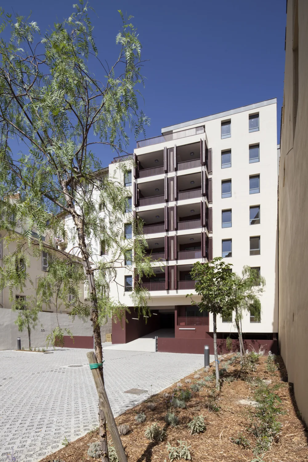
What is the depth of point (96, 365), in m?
4.328
